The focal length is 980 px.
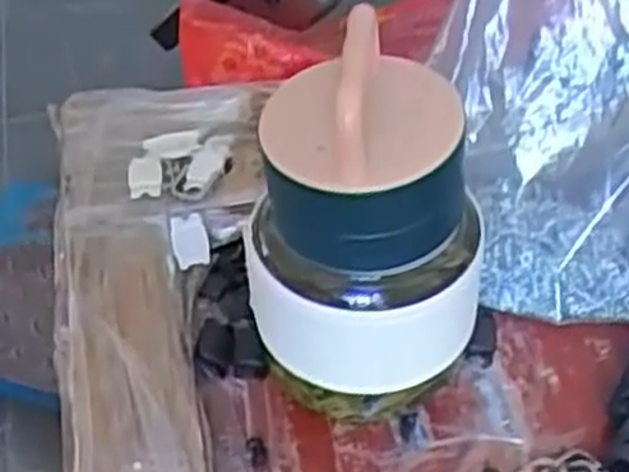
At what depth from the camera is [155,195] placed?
0.410 meters

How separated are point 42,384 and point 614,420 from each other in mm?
946

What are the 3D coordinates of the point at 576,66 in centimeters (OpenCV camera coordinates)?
(9.2, -6.0, 34.8)

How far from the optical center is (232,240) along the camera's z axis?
15.80 inches

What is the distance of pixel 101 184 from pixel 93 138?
0.037 metres

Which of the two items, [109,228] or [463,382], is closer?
[463,382]

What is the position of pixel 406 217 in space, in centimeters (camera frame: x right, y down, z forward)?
(2.6, -0.5, 27.7)

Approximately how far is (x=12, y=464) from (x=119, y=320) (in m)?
0.929

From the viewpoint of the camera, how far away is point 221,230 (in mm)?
403

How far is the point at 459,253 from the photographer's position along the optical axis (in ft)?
1.027

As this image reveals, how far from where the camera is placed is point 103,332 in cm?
35.7

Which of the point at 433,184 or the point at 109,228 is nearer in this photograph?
the point at 433,184

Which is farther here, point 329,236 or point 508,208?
point 508,208

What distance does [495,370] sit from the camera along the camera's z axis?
36.3cm

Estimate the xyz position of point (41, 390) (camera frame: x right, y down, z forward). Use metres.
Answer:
(-0.326, 0.185, 1.167)

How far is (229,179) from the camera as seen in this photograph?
0.408 meters

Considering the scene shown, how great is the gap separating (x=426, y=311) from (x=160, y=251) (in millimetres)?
133

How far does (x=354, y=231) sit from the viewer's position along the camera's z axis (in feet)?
0.929

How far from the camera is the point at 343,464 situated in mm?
334

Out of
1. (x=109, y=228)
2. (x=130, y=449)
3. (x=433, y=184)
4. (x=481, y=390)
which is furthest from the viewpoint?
(x=109, y=228)

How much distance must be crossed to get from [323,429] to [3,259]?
3.614 ft

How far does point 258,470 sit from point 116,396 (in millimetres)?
56

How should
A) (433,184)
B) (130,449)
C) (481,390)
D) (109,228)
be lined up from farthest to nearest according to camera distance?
(109,228) > (481,390) > (130,449) > (433,184)
